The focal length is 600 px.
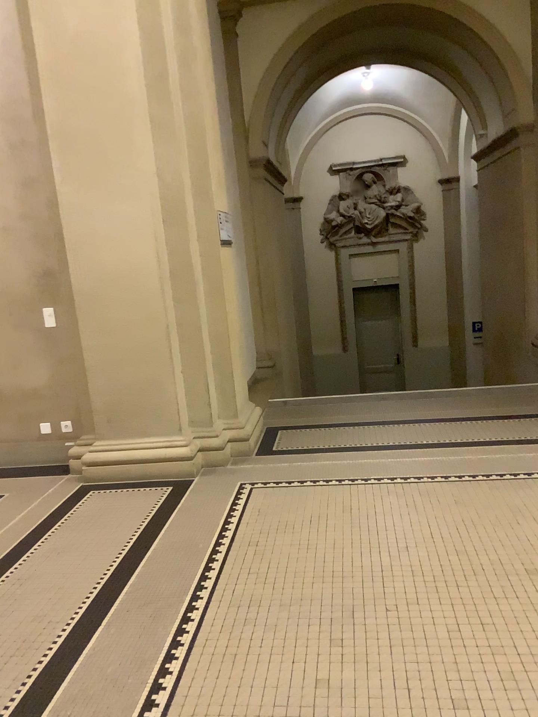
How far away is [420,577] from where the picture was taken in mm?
2617

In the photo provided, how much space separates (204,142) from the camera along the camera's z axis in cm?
428

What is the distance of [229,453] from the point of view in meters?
4.43

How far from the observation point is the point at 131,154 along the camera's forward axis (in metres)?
3.91

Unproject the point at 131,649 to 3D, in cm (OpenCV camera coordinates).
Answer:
(-53, 116, 231)

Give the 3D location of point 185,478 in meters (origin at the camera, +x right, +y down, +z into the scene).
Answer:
(-0.57, 0.88, 4.08)

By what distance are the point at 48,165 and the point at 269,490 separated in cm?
272

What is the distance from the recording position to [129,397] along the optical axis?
4184 mm

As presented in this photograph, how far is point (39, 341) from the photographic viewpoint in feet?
15.0

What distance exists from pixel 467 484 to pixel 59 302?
3.13 meters

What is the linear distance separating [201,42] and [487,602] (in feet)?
12.7

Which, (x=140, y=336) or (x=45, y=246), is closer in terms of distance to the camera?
(x=140, y=336)

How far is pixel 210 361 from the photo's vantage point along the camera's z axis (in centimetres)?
442

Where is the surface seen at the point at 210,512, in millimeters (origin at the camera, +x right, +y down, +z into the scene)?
(-338, 952, 3496)

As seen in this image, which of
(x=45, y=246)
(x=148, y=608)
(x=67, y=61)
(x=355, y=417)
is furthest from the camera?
(x=355, y=417)

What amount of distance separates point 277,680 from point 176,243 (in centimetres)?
289

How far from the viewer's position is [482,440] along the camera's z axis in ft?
13.9

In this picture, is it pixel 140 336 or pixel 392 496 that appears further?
pixel 140 336

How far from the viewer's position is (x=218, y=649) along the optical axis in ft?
7.45

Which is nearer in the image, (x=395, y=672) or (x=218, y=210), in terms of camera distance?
(x=395, y=672)

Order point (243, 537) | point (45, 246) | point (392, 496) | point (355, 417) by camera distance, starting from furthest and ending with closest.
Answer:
1. point (355, 417)
2. point (45, 246)
3. point (392, 496)
4. point (243, 537)

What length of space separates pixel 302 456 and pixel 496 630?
2.18m

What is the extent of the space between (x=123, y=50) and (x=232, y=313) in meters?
1.98
